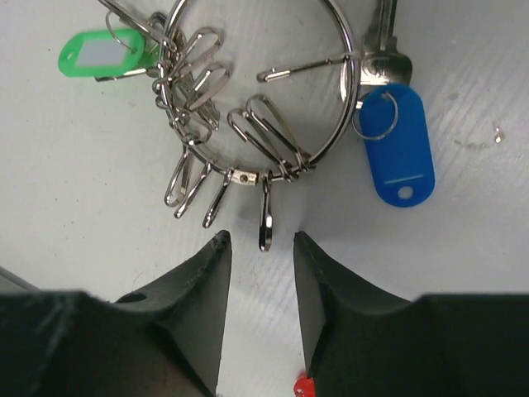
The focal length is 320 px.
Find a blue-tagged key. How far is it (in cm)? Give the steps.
Position in the image: (392, 113)
Edge pixels: (384, 86), (413, 205)
Size in the image = sqrt((413 - 384)**2 + (205 - 86)**2) = 122 px
True size ~ 4.7 cm
Distance = focal length * true size / size in the image = 320 * 4.7 / 122 = 12.3 cm
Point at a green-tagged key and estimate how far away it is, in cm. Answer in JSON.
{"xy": [92, 54], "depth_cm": 14.4}
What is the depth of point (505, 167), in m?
0.115
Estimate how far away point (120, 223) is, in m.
0.188
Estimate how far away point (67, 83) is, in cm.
16.3
